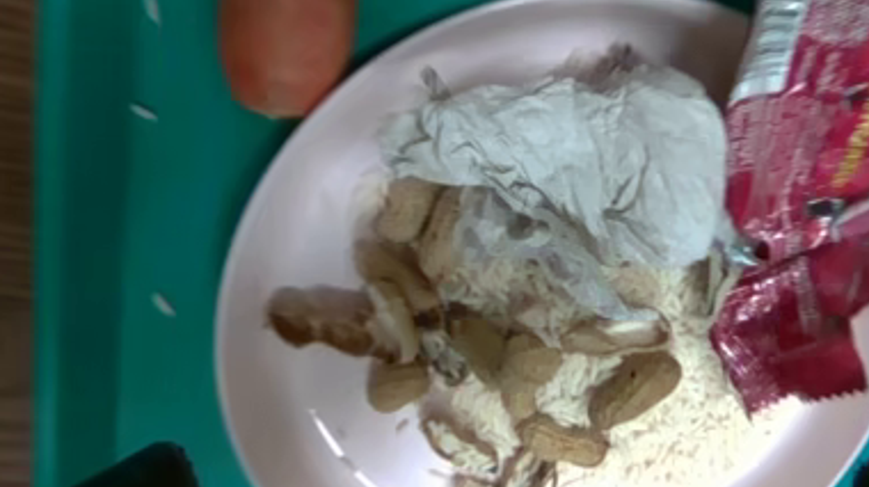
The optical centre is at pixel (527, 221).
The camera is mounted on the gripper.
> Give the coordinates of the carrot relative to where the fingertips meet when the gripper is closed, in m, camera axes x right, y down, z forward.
(-0.048, -0.079, 0.058)
